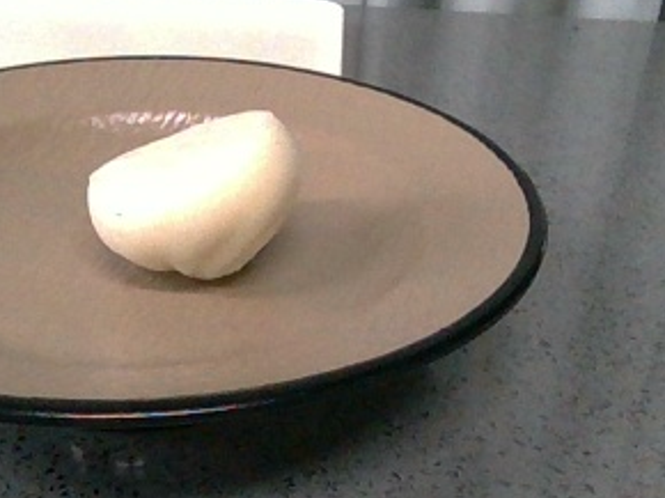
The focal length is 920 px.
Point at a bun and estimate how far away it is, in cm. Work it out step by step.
Pixel: (196, 193)
Edges: (106, 242), (296, 166)
Span in pixels = √((296 − 106)² + (242 − 166)²) = 205 px
Real span ≈ 5.4 cm
Depth = focal length × real span ÷ span in pixels = 920 × 5.4 ÷ 205 = 24.2 cm
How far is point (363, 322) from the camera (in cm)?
20.7
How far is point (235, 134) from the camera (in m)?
0.240
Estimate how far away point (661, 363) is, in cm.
26.8
